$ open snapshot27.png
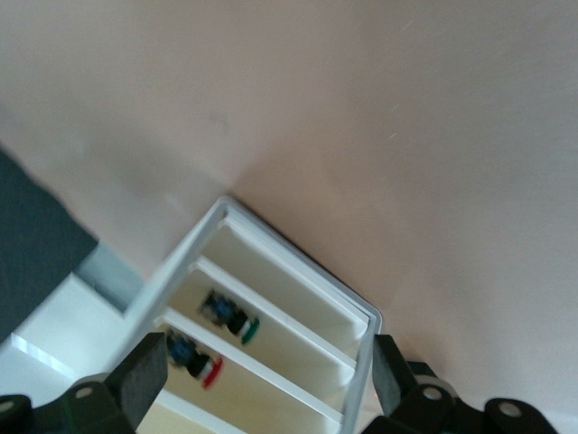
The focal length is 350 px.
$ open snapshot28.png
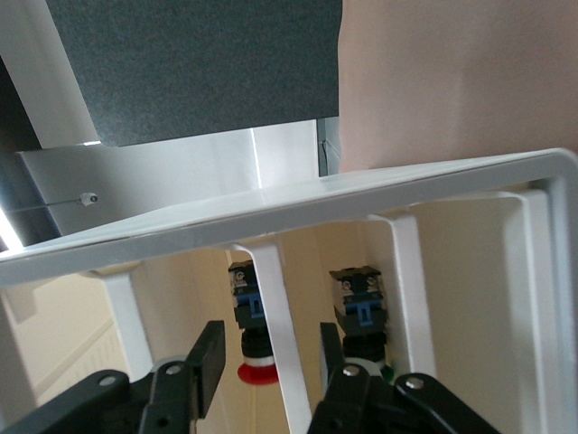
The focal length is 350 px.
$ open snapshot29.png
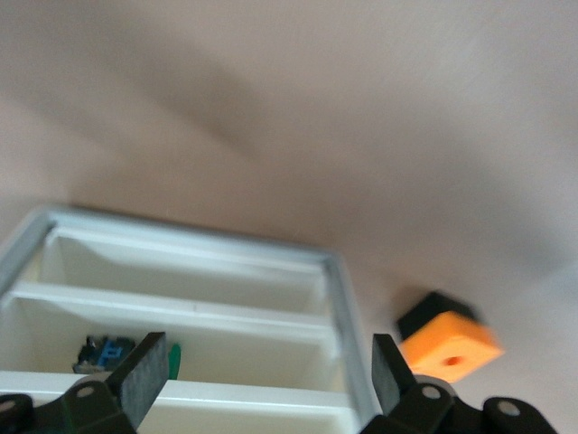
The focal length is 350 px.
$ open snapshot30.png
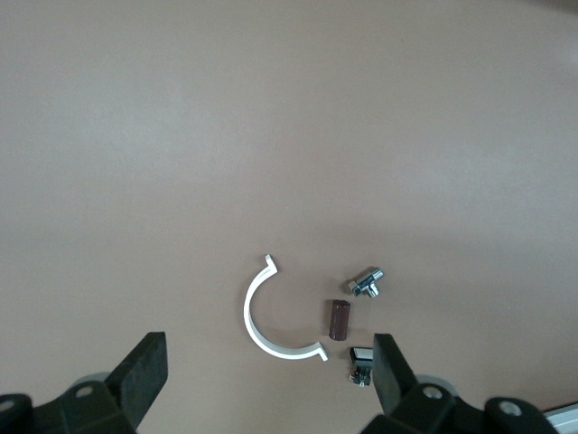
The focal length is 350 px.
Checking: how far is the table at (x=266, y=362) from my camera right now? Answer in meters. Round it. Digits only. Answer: 0.60
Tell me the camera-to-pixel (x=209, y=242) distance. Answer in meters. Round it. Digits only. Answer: 0.57
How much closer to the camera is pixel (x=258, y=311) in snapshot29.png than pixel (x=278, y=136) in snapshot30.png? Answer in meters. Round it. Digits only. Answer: 0.26
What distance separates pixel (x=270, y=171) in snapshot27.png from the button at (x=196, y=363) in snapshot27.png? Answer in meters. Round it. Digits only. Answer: 0.24
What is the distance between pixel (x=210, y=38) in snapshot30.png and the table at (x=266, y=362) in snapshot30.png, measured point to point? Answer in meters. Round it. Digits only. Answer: 0.53
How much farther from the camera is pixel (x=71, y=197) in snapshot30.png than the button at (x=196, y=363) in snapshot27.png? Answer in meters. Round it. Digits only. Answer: 0.15
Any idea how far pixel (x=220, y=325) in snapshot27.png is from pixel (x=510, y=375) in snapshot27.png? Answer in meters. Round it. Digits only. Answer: 0.41
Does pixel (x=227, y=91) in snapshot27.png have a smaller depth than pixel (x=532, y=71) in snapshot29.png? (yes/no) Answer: no
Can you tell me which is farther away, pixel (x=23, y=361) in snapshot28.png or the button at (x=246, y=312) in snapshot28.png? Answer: button at (x=246, y=312) in snapshot28.png
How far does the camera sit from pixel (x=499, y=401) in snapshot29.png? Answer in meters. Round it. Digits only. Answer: 0.10
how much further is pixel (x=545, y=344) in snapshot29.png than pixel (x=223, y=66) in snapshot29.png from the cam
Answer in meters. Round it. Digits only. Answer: 0.25
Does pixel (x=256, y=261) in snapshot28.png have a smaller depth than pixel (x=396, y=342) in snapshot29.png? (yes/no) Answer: yes
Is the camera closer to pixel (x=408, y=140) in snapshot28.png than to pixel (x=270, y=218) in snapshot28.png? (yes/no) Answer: no
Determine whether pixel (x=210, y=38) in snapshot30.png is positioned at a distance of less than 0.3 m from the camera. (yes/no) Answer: no
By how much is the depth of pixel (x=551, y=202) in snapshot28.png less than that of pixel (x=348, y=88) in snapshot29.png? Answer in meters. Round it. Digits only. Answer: 0.10
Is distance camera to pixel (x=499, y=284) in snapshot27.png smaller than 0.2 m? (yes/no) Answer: no
